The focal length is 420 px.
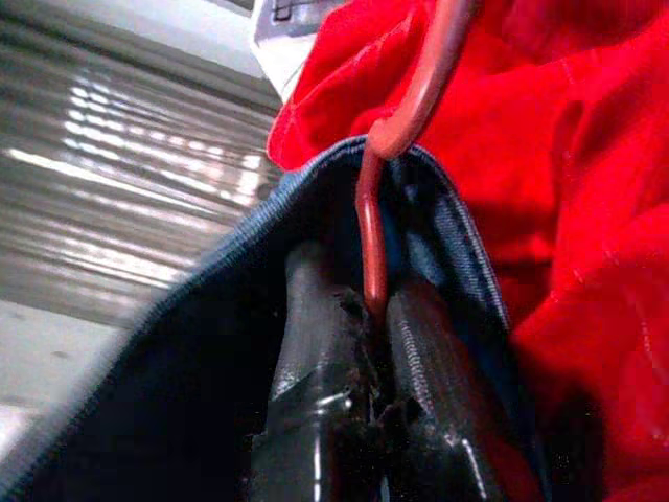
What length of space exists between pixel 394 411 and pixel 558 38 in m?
0.11

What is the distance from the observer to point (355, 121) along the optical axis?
0.16 m

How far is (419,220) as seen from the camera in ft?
0.33

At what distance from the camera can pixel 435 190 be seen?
9.6 centimetres

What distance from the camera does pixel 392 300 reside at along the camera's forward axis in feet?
0.28

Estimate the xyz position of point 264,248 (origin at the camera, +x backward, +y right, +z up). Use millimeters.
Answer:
(-91, -15, 0)

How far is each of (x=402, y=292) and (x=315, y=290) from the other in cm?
1.9

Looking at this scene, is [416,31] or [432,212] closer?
[432,212]

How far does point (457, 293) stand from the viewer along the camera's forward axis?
10.2cm

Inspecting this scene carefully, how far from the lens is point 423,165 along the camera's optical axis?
0.10 m

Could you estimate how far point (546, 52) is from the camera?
0.379 feet

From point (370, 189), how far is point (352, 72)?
0.08m

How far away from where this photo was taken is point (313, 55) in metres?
0.17

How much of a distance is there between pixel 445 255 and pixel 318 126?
3.38 inches

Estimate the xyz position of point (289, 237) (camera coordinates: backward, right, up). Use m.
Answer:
(-0.095, -0.010, 0.003)

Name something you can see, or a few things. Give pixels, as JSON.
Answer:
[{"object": "red wire hanger", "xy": [401, 116]}]

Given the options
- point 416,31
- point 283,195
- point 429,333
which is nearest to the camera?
point 429,333

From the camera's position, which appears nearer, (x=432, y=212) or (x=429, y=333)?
(x=429, y=333)
